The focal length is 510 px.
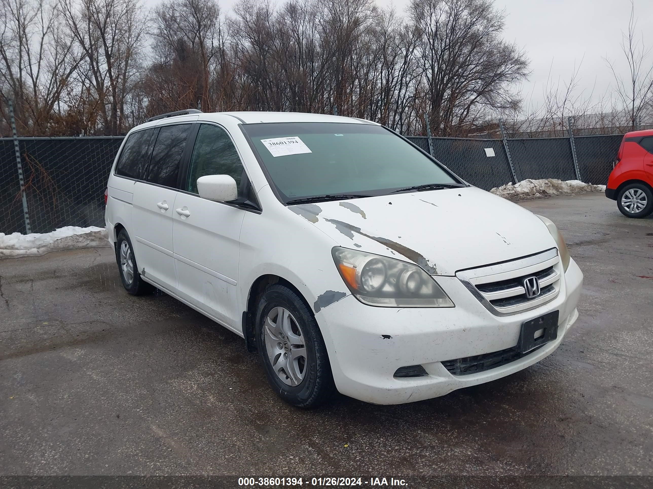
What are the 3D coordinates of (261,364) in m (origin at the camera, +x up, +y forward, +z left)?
(-0.83, 3.55, 0.45)

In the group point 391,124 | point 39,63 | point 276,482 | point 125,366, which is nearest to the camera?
point 276,482

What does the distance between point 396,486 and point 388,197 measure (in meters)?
1.67

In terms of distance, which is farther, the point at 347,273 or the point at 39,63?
the point at 39,63

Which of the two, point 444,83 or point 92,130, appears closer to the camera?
point 92,130

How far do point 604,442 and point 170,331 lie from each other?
10.5ft

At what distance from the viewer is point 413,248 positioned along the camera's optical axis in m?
2.58

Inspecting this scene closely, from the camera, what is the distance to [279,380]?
2.98 metres

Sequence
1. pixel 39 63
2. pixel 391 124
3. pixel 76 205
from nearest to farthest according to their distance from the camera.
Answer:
pixel 76 205 → pixel 391 124 → pixel 39 63

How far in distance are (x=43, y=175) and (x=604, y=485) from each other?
28.7 feet

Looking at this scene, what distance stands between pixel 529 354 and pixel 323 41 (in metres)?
25.5

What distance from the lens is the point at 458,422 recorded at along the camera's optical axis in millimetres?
2754

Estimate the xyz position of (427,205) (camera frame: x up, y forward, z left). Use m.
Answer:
(0.24, 3.12, -0.62)

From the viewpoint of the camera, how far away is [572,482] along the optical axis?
2246 mm

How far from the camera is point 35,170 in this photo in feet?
27.3

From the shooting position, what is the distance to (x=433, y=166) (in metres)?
4.06

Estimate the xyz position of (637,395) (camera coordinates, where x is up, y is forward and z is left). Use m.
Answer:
(-0.88, 2.99, -1.82)

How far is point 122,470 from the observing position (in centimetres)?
242

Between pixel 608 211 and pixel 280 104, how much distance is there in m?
13.0

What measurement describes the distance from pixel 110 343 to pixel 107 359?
1.12ft

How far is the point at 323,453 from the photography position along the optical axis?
2.52 metres

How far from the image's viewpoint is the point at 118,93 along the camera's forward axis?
14.7 metres

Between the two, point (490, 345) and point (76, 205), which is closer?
point (490, 345)
